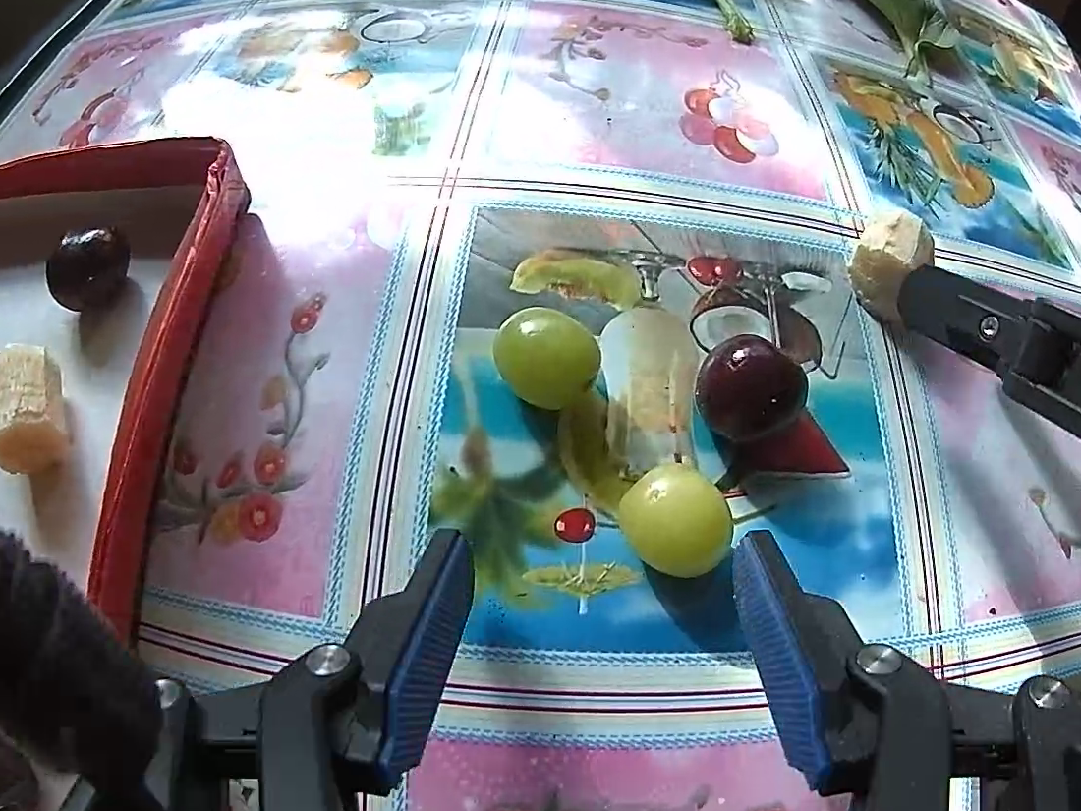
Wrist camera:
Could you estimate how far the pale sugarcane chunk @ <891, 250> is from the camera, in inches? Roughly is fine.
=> The depth is 7 in.
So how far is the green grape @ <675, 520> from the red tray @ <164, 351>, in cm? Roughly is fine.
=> They're about 13 cm apart.
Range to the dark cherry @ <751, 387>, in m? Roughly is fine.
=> Roughly 0.14 m from the viewpoint.
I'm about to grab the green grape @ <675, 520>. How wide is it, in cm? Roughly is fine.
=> I'd say 3 cm.
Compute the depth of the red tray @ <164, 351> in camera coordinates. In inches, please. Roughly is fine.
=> Close to 5 in.
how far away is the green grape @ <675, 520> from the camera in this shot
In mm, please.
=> It's roughly 124 mm from the lens.
